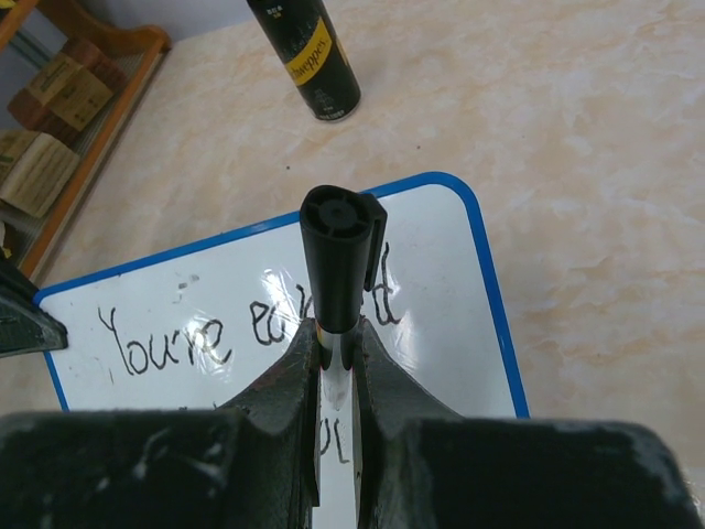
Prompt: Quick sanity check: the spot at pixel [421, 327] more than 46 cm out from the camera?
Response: no

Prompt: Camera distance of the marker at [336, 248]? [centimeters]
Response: Depth: 7.2 cm.

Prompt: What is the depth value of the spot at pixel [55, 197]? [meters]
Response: About 0.564 m.

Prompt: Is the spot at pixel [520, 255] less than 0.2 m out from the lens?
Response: no

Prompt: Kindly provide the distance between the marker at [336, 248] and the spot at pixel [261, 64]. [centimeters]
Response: approx 56.1 cm

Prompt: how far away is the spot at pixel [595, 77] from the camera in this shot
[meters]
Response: That's 0.359 m.

